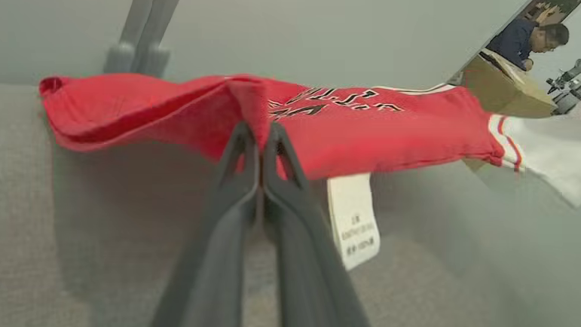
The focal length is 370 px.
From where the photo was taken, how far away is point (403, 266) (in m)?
0.311

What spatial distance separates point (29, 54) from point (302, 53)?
0.466 metres

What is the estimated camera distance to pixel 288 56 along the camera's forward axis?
2.290 ft

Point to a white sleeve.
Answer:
(565,148)

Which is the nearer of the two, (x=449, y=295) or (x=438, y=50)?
(x=449, y=295)

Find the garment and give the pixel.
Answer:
[369,129]

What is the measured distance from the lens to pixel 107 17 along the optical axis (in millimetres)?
450

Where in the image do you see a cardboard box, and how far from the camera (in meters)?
(501, 84), 1.046 meters

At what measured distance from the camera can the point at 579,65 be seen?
2.403 m

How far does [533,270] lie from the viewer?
46.5cm

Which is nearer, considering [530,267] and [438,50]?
[530,267]

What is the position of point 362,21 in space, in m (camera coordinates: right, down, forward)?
(0.140, -0.277, 0.707)

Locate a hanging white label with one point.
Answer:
(354, 219)

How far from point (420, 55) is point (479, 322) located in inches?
28.33

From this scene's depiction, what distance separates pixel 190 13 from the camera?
20.46 inches

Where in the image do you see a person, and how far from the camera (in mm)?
[527,39], 2413 mm

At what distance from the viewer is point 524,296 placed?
0.406 metres

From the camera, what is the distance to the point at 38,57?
1.436 feet

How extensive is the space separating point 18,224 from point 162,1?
0.406 meters

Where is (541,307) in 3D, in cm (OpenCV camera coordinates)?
(25.1, 14.4, 41.1)

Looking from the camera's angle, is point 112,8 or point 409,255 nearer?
point 409,255

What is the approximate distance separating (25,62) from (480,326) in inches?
22.54
